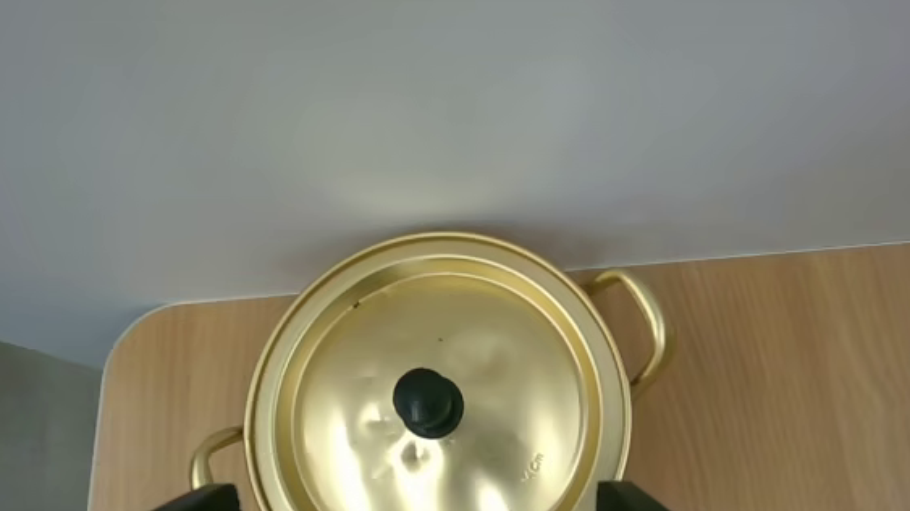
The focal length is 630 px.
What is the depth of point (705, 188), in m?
0.283
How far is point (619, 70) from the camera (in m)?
0.199
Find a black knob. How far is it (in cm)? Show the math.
Pixel: (427, 398)
Opposite edges: (402, 376), (453, 428)
Span in the image = √((453 - 402)² + (428 - 376)²) = 73 px
True span ≈ 3.1 cm
Distance = focal length · true span / span in the image = 630 · 3.1 / 73 = 26.8 cm
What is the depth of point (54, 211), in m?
0.266
